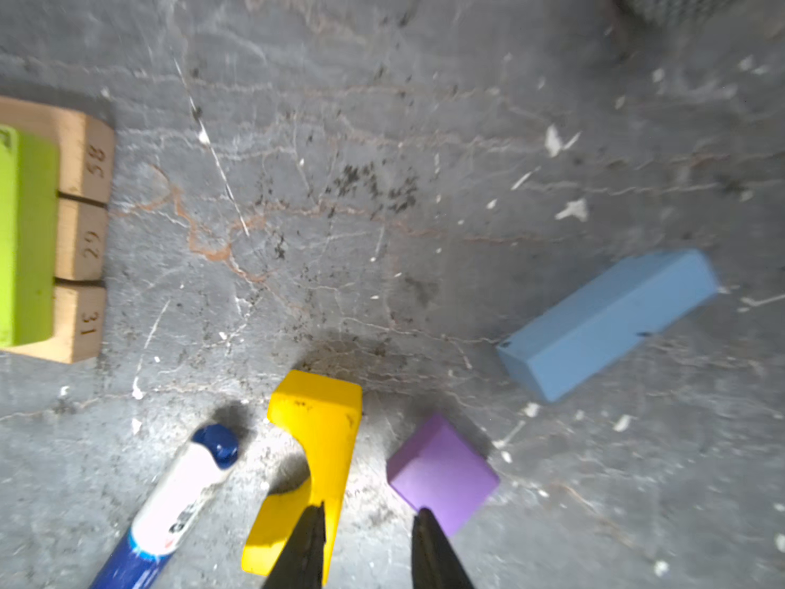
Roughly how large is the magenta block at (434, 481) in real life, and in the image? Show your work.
Actual size ≈ 2.9 cm
Opposite edges: (411, 506), (470, 446)
Size in the image = sqrt((470 - 411)^2 + (506 - 446)^2) = 84 px
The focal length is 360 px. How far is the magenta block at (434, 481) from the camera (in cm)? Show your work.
Depth = focal length * actual size / size in the image = 360 * 2.9 / 84 = 12.4 cm
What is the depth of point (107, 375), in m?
0.138
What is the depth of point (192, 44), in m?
0.126
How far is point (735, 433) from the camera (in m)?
0.142
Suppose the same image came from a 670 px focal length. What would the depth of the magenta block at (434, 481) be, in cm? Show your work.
Depth = focal length * actual size / size in the image = 670 * 2.9 / 84 = 23.1 cm
